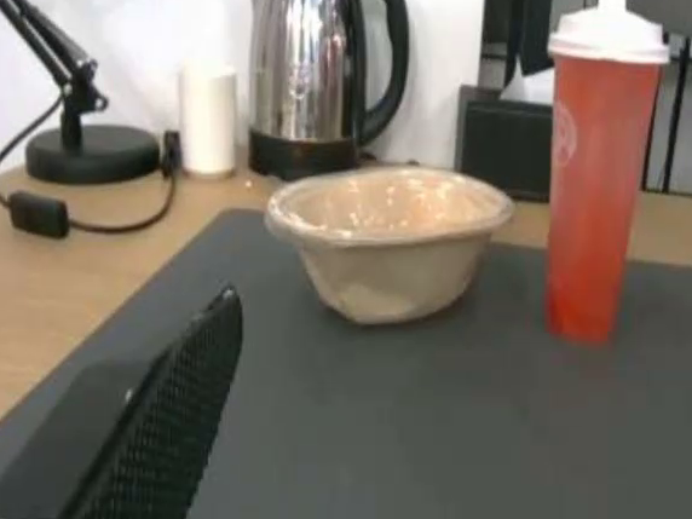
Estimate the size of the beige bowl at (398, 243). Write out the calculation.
Real size ≈ 14.6 cm
Edges: (302, 258), (498, 228)
Size in the image = sqrt((498 - 302)^2 + (258 - 228)^2) = 198 px
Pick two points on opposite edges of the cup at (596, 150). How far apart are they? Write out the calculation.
Real size ≈ 6.7 cm
Edges: (551, 150), (644, 152)
Size in the image = sqrt((644 - 551)^2 + (152 - 150)^2) = 93 px
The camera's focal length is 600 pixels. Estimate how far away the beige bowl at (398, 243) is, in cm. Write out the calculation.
Distance from the camera = focal length * real size / size in the image = 600 * 14.6 / 198 = 44.2 cm
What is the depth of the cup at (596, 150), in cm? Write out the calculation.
Distance from the camera = focal length * real size / size in the image = 600 * 6.7 / 93 = 43.2 cm
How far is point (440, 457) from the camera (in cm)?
33.9
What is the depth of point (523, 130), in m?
0.76
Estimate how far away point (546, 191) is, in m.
0.78
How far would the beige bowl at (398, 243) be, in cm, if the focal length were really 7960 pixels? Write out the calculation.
Distance from the camera = focal length * real size / size in the image = 7960 * 14.6 / 198 = 586.9 cm
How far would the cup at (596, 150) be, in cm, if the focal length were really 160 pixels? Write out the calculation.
Distance from the camera = focal length * real size / size in the image = 160 * 6.7 / 93 = 11.5 cm
